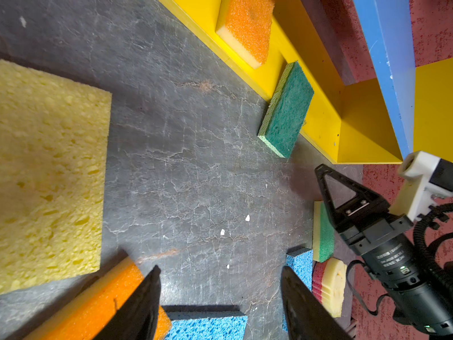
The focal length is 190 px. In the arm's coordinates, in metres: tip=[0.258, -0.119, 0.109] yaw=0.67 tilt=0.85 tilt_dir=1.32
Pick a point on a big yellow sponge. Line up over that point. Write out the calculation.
Big yellow sponge: at (31, 121)
Spot straight below the gripper: (141, 231)
Error right in the image ≈ -0.069 m
Error up in the image ≈ 0.077 m
Image right, in the arm's axes = (cos(yaw), sin(yaw)) = (cos(0.67), sin(0.67)) = (0.784, 0.621)
Image up, in the arm's axes = (-sin(yaw), cos(yaw)) = (-0.621, 0.784)
Move = error right × image right + error up × image up = -0.069 × (0.784, 0.621) + 0.077 × (-0.621, 0.784) = (-0.102, 0.018) m
Target = tip + move = (0.258, -0.119) + (-0.102, 0.018) = (0.156, -0.101) m
Length of the move = √((-0.102)² + 0.018²) = 0.104 m
Lined up before the move (within 0.02 m)? 0.104 ≥ 0.02, so no
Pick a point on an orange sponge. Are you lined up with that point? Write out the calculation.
Orange sponge: at (84, 316)
Spot straight below the gripper: (141, 231)
Error right in the image ≈ -0.044 m
Error up in the image ≈ -0.040 m
Image right, in the arm's axes = (cos(yaw), sin(yaw)) = (cos(0.67), sin(0.67)) = (0.784, 0.621)
Image up, in the arm's axes = (-sin(yaw), cos(yaw)) = (-0.621, 0.784)
Move = error right × image right + error up × image up = -0.044 × (0.784, 0.621) + (-0.040) × (-0.621, 0.784) = (-0.010, -0.059) m
Target = tip + move = (0.258, -0.119) + (-0.010, -0.059) = (0.248, -0.178) m
Length of the move = √((-0.010)² + (-0.059)²) = 0.060 m
Lined up (within 0.02 m)? 0.060 ≥ 0.02, so no
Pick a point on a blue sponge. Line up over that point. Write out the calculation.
Blue sponge: at (193, 325)
Spot straight below the gripper: (141, 231)
Error right in the image ≈ 0.047 m
Error up in the image ≈ -0.094 m
Image right, in the arm's axes = (cos(yaw), sin(yaw)) = (cos(0.67), sin(0.67)) = (0.784, 0.621)
Image up, in the arm's axes = (-sin(yaw), cos(yaw)) = (-0.621, 0.784)
Move = error right × image right + error up × image up = 0.047 × (0.784, 0.621) + (-0.094) × (-0.621, 0.784) = (0.095, -0.045) m
Target = tip + move = (0.258, -0.119) + (0.095, -0.045) = (0.353, -0.164) m
Length of the move = √(0.095² + (-0.045)²) = 0.105 m
Lined up before the move (within 0.02 m)? 0.105 ≥ 0.02, so no
